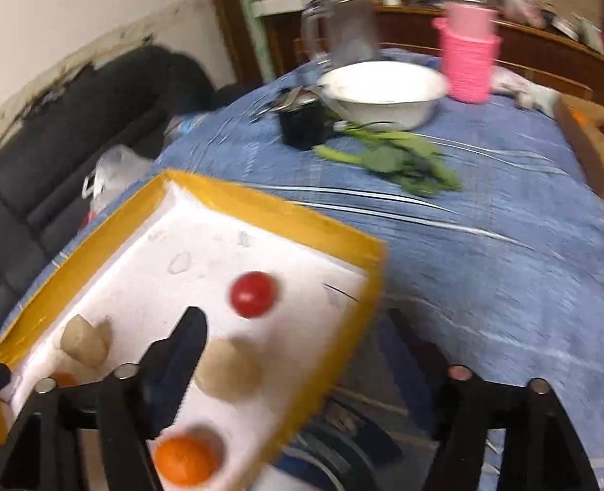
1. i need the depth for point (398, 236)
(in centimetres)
21.6 cm
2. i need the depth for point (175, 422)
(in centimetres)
15.5 cm
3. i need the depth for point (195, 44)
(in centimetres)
112.0 cm
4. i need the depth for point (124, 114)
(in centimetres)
81.7 cm
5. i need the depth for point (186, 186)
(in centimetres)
26.8 cm
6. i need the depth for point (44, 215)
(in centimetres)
66.0 cm
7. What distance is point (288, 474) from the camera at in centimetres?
13.0 cm
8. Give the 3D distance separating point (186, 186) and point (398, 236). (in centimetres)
19.5 cm
